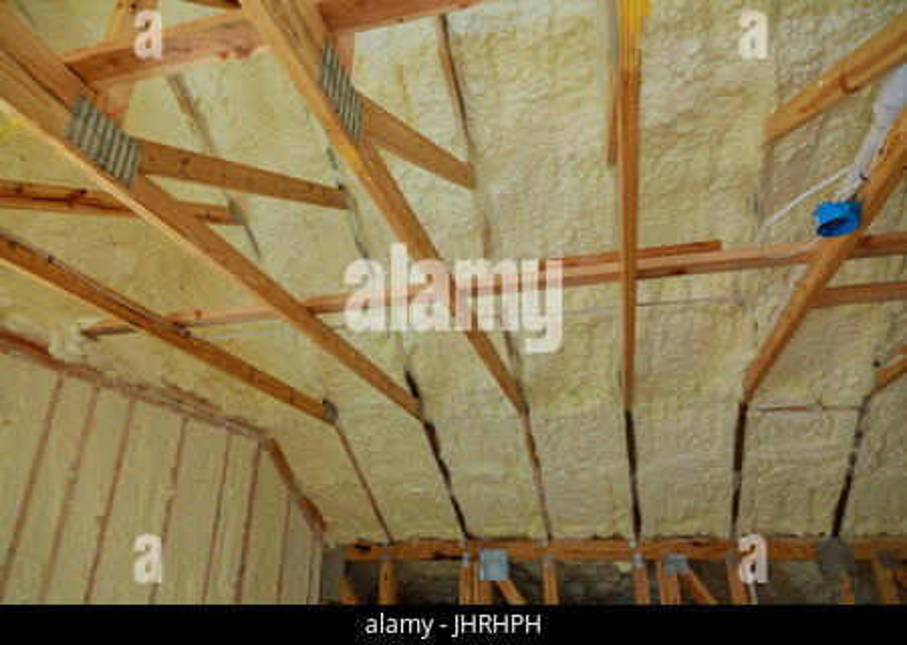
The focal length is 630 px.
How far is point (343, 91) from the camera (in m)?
1.73
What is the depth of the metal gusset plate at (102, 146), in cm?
182.0
